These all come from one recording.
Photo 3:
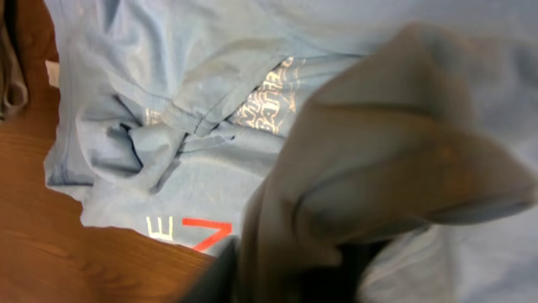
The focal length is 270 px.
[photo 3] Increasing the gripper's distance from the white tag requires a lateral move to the right.
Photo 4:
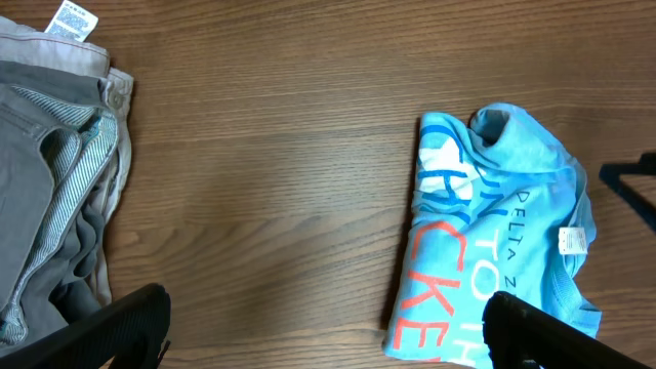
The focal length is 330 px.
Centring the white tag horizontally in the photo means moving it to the left.
